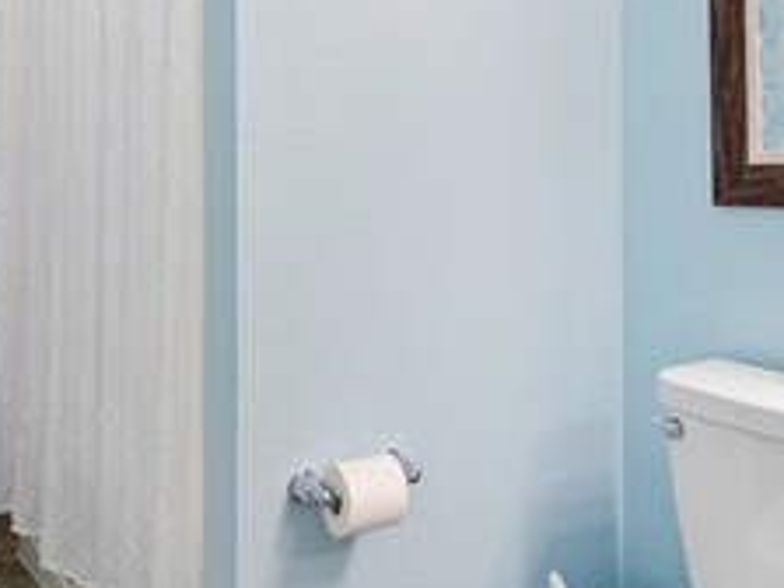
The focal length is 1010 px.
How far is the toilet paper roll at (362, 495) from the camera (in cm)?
150.3
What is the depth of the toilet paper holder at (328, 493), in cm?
151.5
